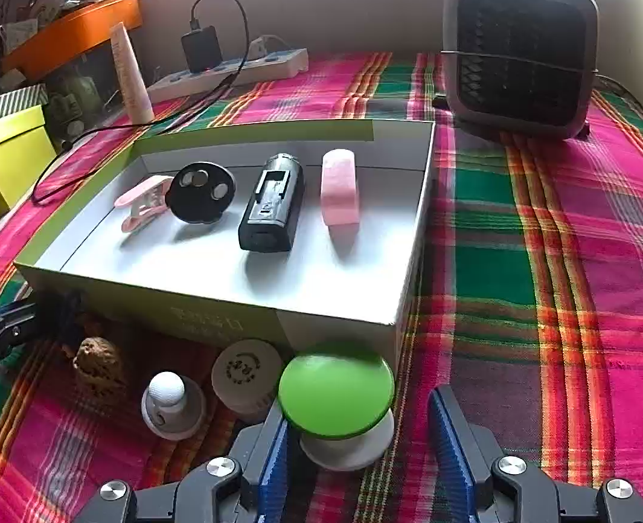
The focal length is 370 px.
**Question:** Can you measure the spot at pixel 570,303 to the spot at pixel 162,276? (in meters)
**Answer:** 0.207 meters

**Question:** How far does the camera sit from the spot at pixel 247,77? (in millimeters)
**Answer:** 448 millimeters

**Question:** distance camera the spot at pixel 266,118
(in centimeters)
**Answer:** 33.7 centimeters

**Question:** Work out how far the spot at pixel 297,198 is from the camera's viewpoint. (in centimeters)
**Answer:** 20.6 centimeters

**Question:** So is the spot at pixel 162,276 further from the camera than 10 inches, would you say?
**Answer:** nope

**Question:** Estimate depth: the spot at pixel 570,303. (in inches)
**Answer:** 5.5 inches

